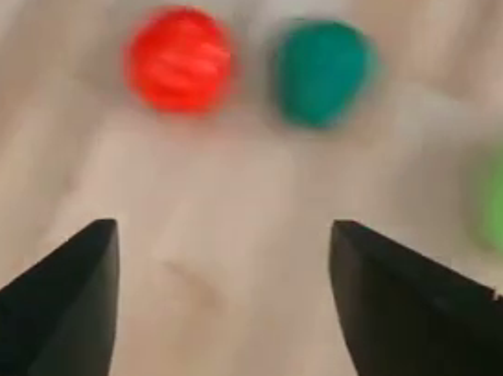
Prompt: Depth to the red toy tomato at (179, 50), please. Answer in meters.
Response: 0.285

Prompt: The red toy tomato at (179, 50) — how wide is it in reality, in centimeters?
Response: 5.1

